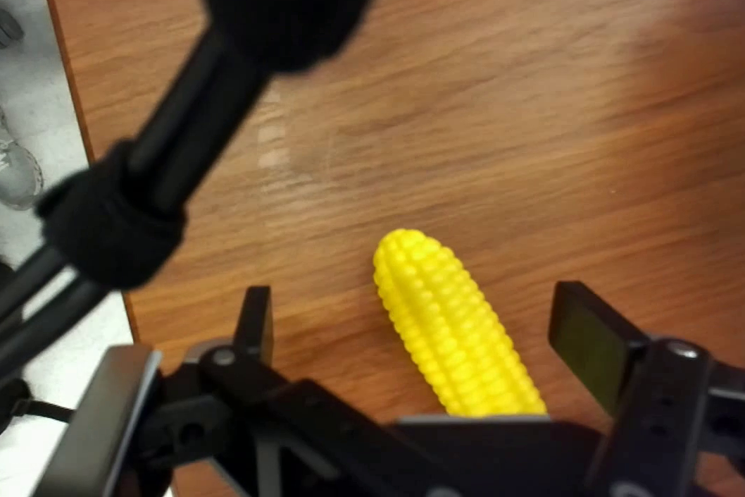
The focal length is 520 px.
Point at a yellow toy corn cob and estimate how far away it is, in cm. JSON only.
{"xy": [454, 328], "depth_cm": 15.6}
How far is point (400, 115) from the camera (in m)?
0.195
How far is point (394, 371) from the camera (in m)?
0.186
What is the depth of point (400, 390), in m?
0.186
